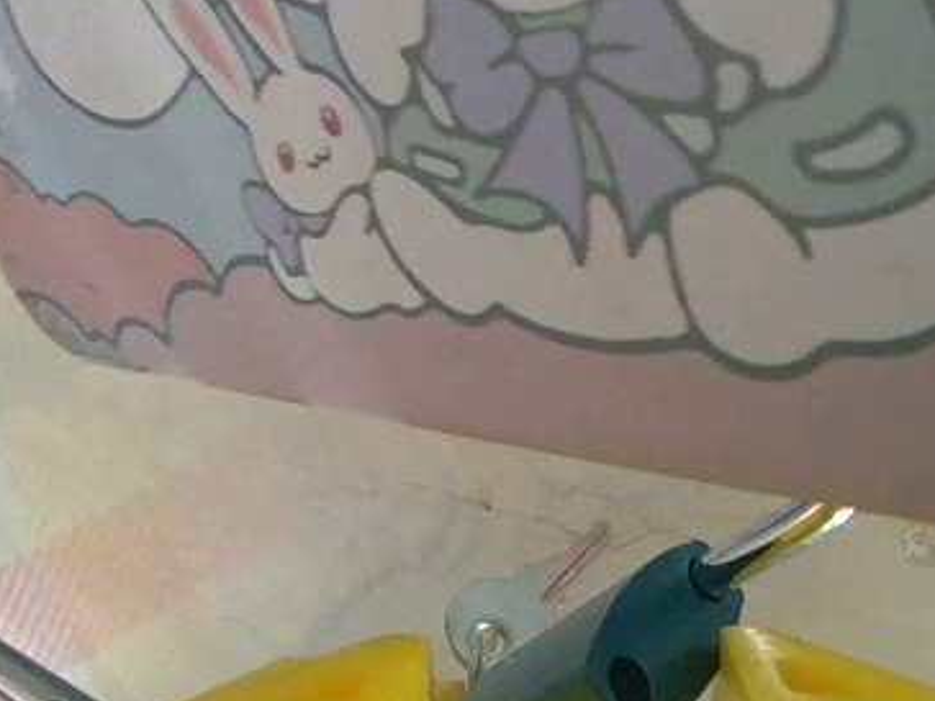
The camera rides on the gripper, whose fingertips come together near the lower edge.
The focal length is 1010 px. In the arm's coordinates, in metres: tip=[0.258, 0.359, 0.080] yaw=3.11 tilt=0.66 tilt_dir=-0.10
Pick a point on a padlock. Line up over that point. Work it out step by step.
Padlock: at (581, 699)
Going straight down, the gripper lands at: (569, 684)
Error right in the image ~ 0.004 m
Error up in the image ~ 0.004 m
Image right, in the arm's axes = (cos(yaw), sin(yaw)) = (cos(3.11), sin(3.11)) = (-1.000, 0.032)
Image up, in the arm's axes = (-sin(yaw), cos(yaw)) = (-0.032, -1.000)
Move = error right * image right + error up * image up = 0.004 * (-1.000, 0.032) + 0.004 * (-0.032, -1.000) = (-0.004, -0.004) m
Goal = tip + move = (0.258, 0.359) + (-0.004, -0.004) = (0.254, 0.355) m
Length of the move = sqrt((-0.004)**2 + (-0.004)**2) = 0.006 m
Lined up already (within 0.02 m)? 0.006 < 0.02, so yes
